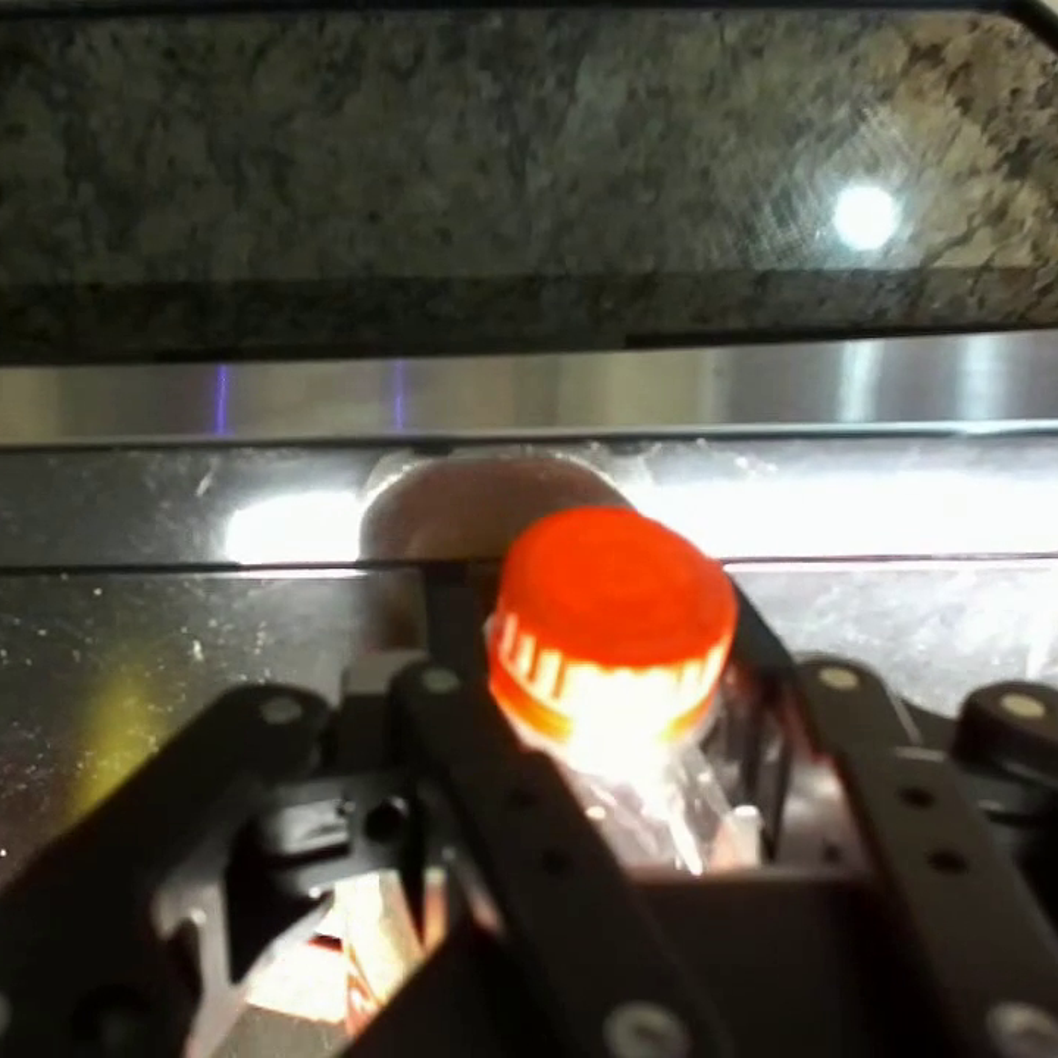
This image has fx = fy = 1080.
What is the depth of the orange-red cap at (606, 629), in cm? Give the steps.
Physical size ≈ 3.1 cm
Edge pixels: (497, 606), (727, 656)
Apparent size = √((727 - 497)² + (656 - 606)²) = 235 px
Depth = focal length · physical size / apparent size = 1080 · 3.1 / 235 = 14.2 cm
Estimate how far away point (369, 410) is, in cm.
18.1
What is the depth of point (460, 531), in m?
0.190
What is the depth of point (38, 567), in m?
0.197
